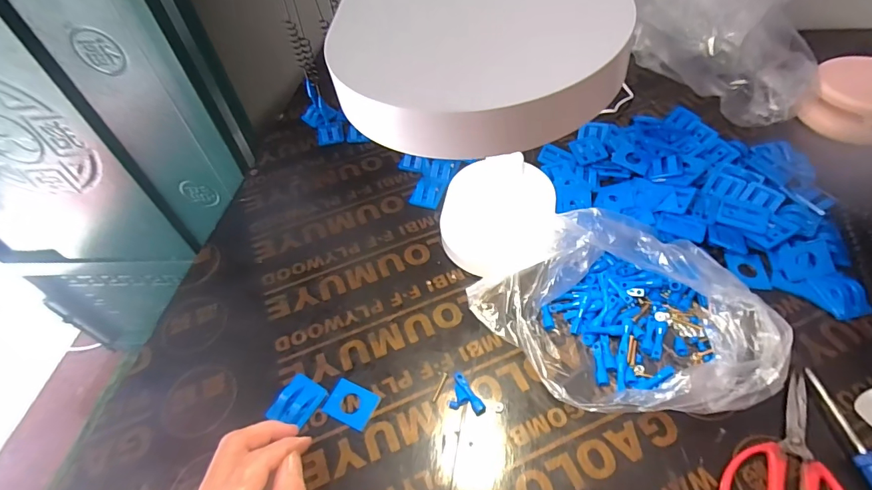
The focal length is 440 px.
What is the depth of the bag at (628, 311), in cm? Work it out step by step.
Opposite edges: (472, 313), (778, 313)
Real size: about 25.8 cm
Size in the image = 778 - 472 = 306 px
Distance from the camera = focal length * real size / size in the image = 440 * 25.8 / 306 = 37.1 cm
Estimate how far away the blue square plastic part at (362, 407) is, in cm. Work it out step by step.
Opposite edges: (330, 392), (371, 415)
Real size: about 4.1 cm
Size in the image = sqrt((371 - 330)^2 + (415 - 392)^2) = 47 px
Distance from the camera = focal length * real size / size in the image = 440 * 4.1 / 47 = 38.4 cm
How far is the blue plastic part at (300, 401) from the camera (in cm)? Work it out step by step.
Opposite edges: (305, 375), (271, 420)
Real size: about 4.8 cm
Size in the image = sqrt((305 - 271)^2 + (420 - 375)^2) = 56 px
Distance from the camera = focal length * real size / size in the image = 440 * 4.8 / 56 = 37.7 cm
